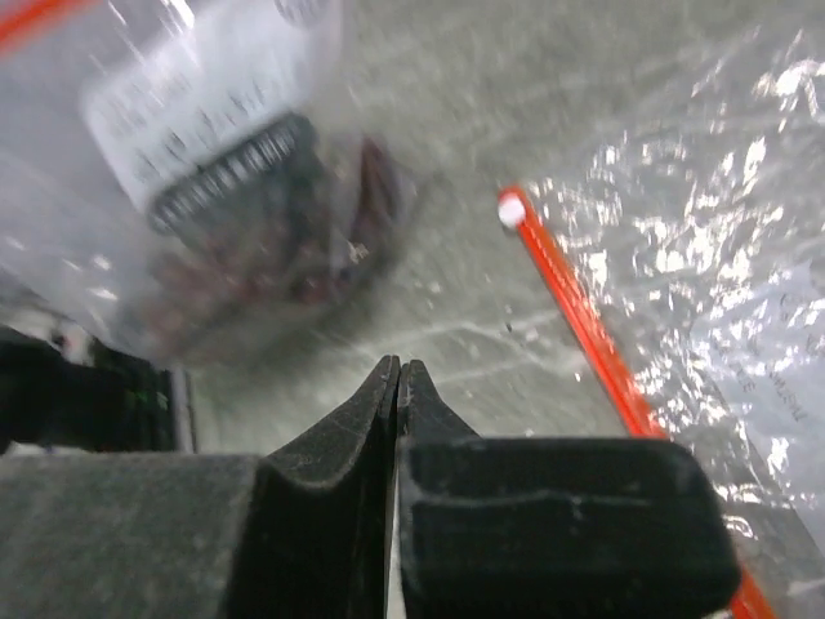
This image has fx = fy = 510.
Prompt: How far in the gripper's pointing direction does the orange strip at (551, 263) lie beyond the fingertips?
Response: Still 4 inches.

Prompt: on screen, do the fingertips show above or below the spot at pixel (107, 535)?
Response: The fingertips appear above the spot at pixel (107, 535) in the photo.

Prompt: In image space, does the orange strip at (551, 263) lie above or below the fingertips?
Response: In the frame, the orange strip at (551, 263) is above the fingertips.

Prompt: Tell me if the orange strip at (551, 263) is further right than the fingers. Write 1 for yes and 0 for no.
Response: 1

